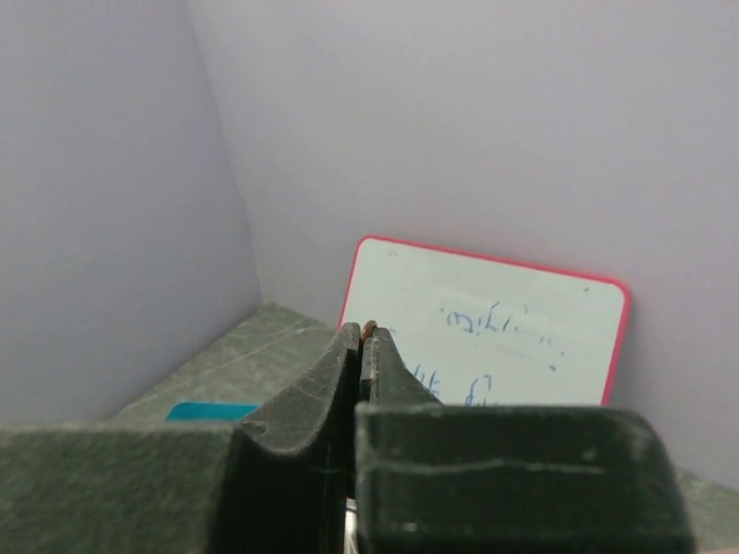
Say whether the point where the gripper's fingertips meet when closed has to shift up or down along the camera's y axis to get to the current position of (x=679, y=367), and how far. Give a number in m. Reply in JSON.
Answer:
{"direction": "down", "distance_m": 0.099}

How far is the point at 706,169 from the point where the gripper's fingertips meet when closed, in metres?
0.52

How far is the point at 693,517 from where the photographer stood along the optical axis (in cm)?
63.5

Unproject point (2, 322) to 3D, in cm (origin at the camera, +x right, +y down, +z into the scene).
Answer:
(-53.5, 6.7, 74.4)

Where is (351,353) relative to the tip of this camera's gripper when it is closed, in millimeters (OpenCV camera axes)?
(-4, 0, -32)

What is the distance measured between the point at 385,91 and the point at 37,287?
0.60 meters

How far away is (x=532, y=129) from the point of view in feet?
1.97

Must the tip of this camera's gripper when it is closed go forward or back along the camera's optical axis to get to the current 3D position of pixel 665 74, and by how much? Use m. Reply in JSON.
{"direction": "forward", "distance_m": 0.337}

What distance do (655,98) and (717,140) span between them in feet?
0.24

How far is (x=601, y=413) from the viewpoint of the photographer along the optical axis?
0.03 metres

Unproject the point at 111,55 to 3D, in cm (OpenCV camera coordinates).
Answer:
(-39.3, -33.8, 77.0)

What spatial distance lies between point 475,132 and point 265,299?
2.254ft

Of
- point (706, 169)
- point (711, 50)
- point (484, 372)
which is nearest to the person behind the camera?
point (711, 50)

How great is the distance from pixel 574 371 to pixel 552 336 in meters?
0.05

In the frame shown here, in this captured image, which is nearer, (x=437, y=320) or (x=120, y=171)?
(x=437, y=320)

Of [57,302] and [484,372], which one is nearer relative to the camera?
[484,372]

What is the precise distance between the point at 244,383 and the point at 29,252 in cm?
40.4

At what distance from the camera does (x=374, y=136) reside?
75.3 cm

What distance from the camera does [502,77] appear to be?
0.59m

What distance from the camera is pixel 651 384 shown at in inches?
26.13

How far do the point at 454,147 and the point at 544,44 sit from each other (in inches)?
6.95

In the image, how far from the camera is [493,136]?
25.05 inches

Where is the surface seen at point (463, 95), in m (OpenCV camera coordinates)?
(0.120, -0.232, 0.632)

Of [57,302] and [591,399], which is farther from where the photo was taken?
[57,302]

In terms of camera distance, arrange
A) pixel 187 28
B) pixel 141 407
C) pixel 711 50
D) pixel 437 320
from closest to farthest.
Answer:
pixel 711 50 < pixel 437 320 < pixel 187 28 < pixel 141 407

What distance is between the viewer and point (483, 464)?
0.03m

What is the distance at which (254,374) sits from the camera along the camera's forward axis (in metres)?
0.95
